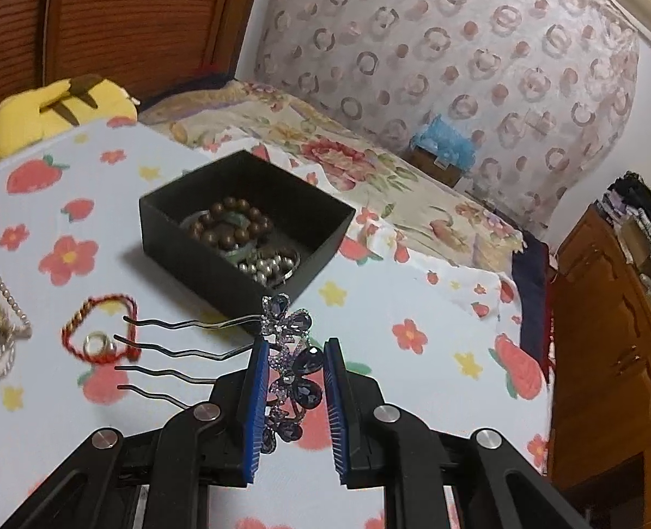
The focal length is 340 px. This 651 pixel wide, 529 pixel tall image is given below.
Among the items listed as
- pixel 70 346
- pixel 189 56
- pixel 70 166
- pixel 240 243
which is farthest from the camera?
pixel 189 56

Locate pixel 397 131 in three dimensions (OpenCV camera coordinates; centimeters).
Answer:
(46.1, -83.0, 195.6)

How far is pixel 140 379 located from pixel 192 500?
0.167 m

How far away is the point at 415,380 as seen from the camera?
0.253 meters

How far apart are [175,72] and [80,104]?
61.8 cm

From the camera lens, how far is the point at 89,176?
29.6 cm

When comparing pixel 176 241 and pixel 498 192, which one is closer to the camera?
pixel 176 241

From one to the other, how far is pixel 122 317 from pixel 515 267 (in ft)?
3.849

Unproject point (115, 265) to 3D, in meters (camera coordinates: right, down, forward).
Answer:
(-0.169, 0.001, 0.234)

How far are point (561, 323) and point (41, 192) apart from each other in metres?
2.012

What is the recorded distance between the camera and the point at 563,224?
5.741 ft

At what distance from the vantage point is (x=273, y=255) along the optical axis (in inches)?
10.93

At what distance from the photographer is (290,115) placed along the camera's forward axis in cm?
126.2

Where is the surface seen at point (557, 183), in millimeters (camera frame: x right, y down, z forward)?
(1403, -480, 1619)

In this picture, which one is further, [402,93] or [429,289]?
[402,93]

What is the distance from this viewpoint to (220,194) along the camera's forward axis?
0.307 m

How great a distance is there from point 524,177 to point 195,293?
80.20 inches

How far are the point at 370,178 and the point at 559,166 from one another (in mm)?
1346

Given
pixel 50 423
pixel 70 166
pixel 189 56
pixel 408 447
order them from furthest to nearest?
pixel 189 56, pixel 70 166, pixel 50 423, pixel 408 447

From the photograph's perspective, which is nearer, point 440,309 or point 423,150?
point 440,309

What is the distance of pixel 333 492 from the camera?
0.173 metres

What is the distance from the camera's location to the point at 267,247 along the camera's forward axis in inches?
11.81

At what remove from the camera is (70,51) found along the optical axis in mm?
572
